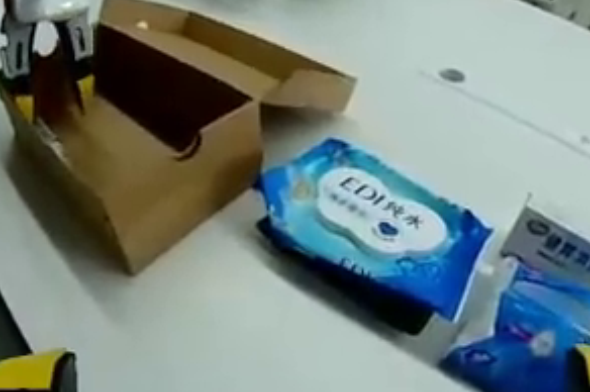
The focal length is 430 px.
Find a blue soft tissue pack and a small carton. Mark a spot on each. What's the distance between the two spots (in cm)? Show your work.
Blue soft tissue pack: at (338, 203), depth ≈ 32.7 cm
Small carton: at (170, 61), depth ≈ 39.9 cm
Difference across the image ≈ 21.1 cm
Depth difference = 39.9 − 32.7 = 7.2 cm
Total distance = √(difference across the image² + depth difference²) = √(21.1² + 7.2²) = 22.3 cm
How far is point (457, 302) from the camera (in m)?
0.263
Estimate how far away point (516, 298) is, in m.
0.252
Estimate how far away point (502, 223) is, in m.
0.379
